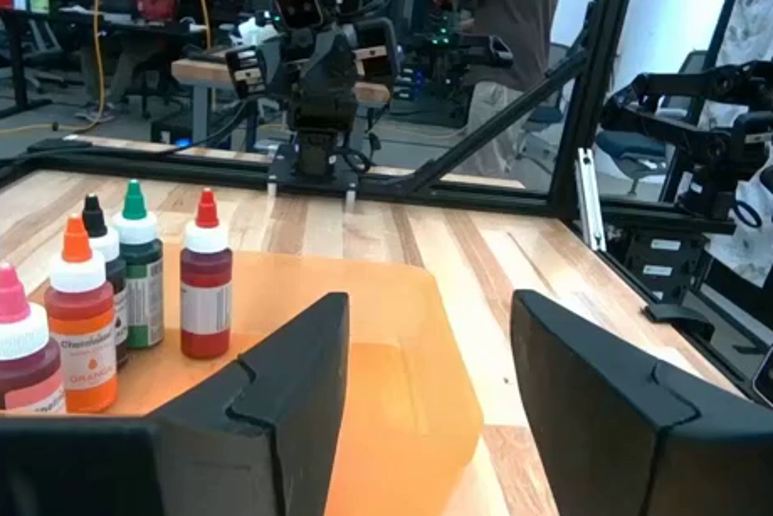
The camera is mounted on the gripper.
Question: How far left or right should I steer the arm to line up with the food coloring bottle at pixel [17, 379]? (in mm) Tell me briefly.
Answer: About 172 millimetres to the left.

